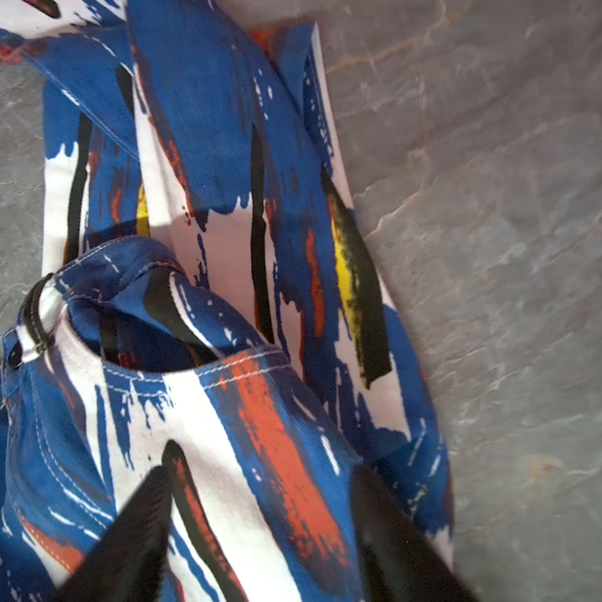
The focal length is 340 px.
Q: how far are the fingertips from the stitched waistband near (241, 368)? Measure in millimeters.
57 millimeters
